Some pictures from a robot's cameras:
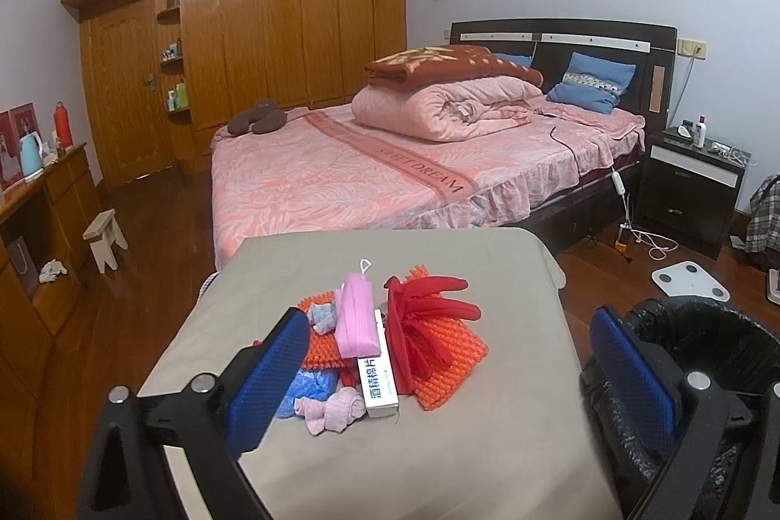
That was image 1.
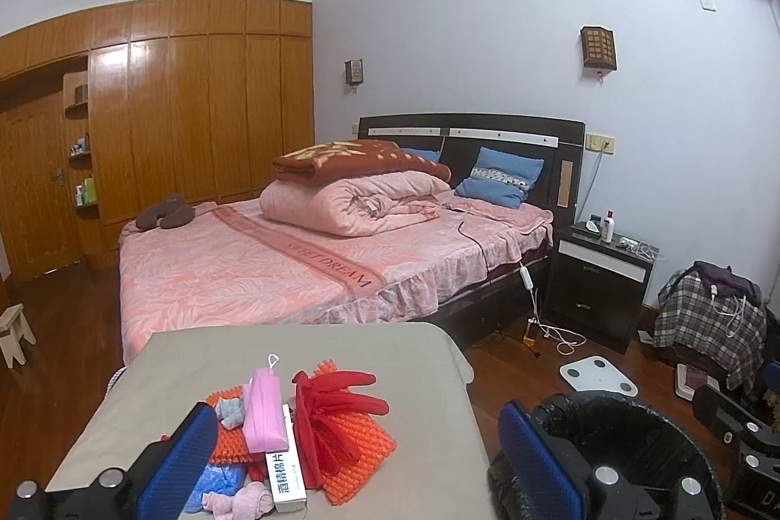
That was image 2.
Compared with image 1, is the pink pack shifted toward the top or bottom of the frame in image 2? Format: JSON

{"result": "bottom"}

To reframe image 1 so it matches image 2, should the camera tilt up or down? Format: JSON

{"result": "up"}

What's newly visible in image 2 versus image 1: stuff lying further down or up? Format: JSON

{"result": "up"}

